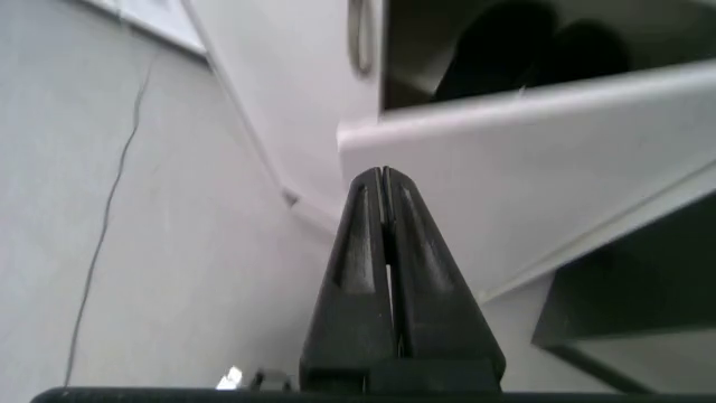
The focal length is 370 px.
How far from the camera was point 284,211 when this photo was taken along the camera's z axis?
1.007 meters

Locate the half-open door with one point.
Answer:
[558,134]

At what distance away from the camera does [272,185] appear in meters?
1.027

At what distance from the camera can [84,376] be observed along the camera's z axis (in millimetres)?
902
